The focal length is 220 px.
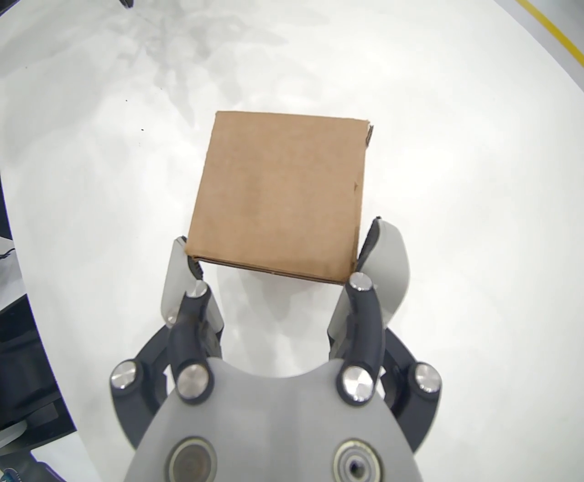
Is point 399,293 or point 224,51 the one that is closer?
point 399,293

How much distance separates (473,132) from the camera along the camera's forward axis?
0.196 metres

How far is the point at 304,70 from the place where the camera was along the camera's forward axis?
0.216 meters

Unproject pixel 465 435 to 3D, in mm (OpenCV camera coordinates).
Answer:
(144, 165, 149)

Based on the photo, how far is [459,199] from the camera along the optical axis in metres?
0.185

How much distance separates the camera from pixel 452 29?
218 mm

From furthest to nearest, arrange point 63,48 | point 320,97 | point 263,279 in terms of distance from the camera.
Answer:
point 63,48 > point 320,97 > point 263,279

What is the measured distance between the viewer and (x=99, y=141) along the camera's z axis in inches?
8.48

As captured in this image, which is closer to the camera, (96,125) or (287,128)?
(287,128)

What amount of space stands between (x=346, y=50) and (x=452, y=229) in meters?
0.208

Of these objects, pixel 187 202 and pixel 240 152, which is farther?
pixel 187 202

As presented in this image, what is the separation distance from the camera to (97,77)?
22.9 centimetres

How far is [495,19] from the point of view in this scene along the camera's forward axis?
0.218 m

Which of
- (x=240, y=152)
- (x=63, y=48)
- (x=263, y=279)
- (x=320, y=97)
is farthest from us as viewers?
(x=63, y=48)

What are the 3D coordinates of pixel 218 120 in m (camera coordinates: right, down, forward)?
(-0.036, -0.059, 0.117)

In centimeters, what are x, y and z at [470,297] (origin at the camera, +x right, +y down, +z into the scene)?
(15.5, 5.7, 16.9)

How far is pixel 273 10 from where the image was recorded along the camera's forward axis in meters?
0.230

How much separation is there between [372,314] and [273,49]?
0.269 m

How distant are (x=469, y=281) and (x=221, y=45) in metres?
0.335

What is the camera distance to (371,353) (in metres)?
0.064

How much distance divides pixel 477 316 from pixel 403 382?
0.510 feet

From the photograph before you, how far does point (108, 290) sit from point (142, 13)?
32.5cm

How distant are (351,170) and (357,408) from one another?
0.095 metres
